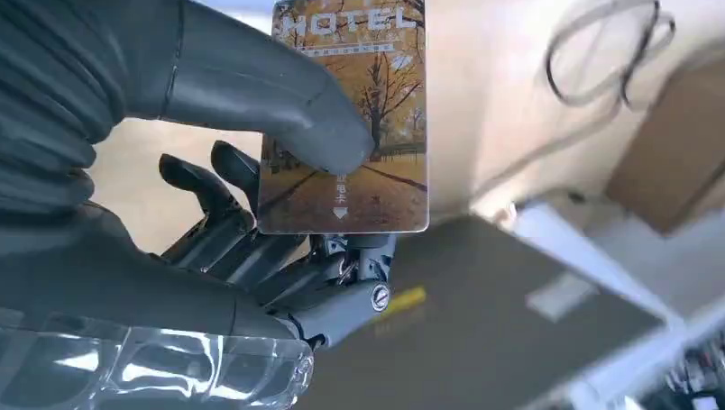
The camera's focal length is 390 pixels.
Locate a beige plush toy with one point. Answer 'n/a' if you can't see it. n/a
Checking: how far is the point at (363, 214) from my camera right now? About 12.3 cm
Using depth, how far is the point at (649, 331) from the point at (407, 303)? About 22.6 cm
